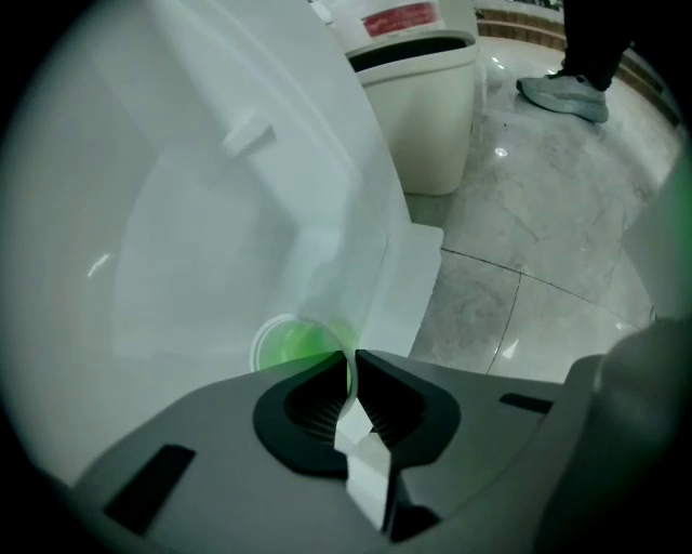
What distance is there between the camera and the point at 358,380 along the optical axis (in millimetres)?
93

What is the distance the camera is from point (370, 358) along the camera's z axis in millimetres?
85

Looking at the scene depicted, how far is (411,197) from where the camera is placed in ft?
0.874
